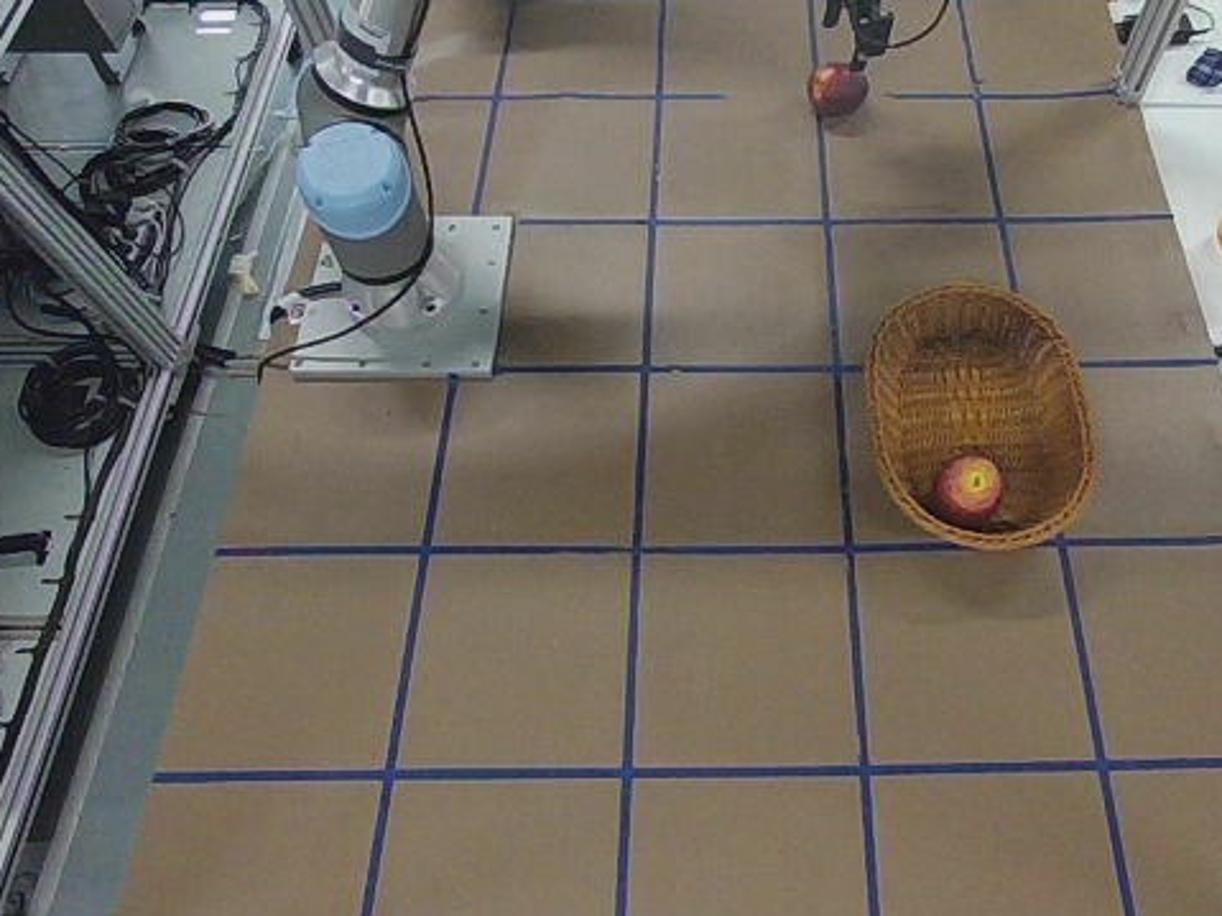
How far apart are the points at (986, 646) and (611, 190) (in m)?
0.79
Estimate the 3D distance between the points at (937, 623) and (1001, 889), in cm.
25.9
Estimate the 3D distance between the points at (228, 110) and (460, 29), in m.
1.17
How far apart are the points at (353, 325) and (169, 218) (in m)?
1.29
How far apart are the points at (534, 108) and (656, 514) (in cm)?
68.5
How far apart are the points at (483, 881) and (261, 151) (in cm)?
198.8
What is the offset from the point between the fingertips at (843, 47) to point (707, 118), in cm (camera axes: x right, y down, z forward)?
-19.0, 7.1, 9.0
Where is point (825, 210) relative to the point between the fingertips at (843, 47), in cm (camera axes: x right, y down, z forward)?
-2.5, 22.6, 0.2
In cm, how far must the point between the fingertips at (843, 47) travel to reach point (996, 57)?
29.7
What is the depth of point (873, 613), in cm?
102.3
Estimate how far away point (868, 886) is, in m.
0.89
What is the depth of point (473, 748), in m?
0.96
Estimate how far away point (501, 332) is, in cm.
119.9
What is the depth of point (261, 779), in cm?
94.0
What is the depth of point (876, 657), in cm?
100.0
